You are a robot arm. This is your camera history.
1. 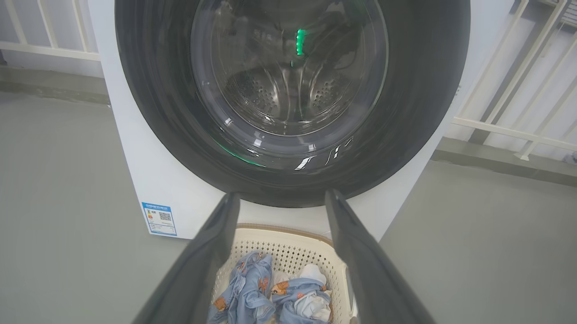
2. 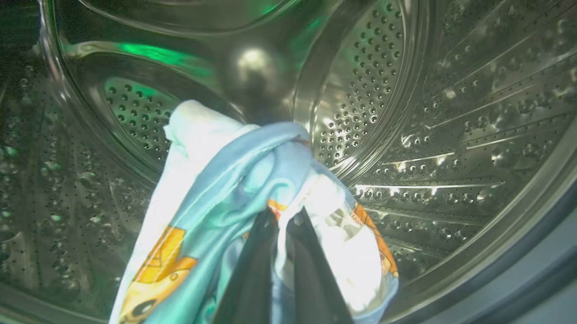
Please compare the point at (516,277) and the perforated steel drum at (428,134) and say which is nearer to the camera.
The point at (516,277)
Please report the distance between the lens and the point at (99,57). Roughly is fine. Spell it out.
Twenty-seven centimetres
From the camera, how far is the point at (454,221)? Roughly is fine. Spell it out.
Twenty-five centimetres
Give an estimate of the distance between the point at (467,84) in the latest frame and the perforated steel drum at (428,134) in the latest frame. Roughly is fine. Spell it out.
Eight centimetres
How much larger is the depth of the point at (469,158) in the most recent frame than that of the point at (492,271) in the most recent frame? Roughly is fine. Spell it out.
Thirteen centimetres
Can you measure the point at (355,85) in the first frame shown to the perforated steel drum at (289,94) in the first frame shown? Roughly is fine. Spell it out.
Twelve centimetres
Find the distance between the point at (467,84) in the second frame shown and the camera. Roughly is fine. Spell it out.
Twenty-eight centimetres
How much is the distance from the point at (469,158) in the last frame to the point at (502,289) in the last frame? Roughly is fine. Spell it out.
Nineteen centimetres
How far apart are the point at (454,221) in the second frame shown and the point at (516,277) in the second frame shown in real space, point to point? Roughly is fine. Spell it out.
Fifteen centimetres
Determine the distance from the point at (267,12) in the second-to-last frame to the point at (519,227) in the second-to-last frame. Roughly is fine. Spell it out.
One hundred twenty-six centimetres
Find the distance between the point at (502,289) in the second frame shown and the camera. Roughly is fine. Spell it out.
Twelve centimetres
